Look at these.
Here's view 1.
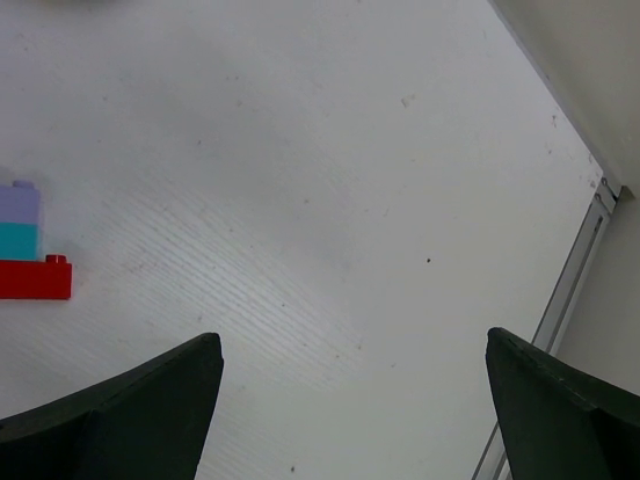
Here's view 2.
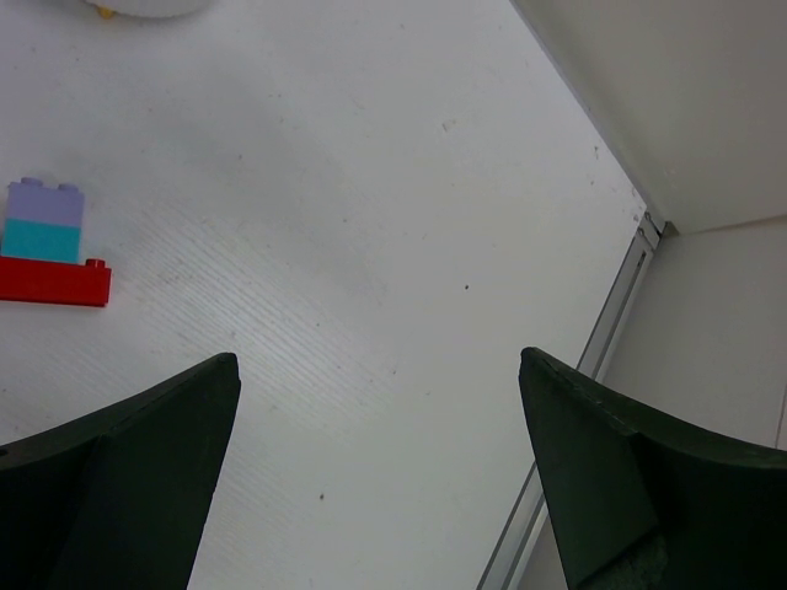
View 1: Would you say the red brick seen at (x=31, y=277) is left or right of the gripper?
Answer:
Left.
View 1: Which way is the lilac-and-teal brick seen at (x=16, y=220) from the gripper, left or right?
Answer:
Left.
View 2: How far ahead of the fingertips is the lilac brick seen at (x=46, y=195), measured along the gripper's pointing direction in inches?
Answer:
4.7 in.
